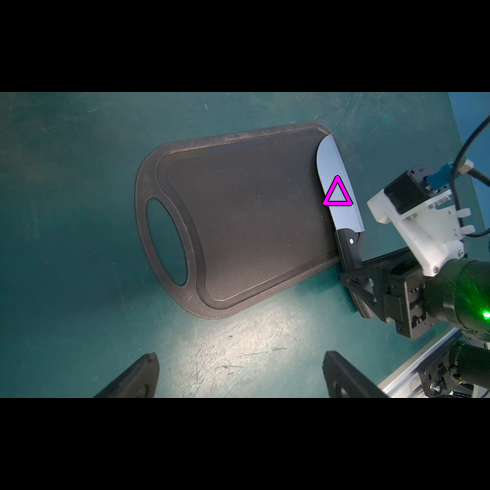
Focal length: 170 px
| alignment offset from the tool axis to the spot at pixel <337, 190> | 14 cm right, 5 cm up |
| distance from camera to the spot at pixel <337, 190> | 26 cm |
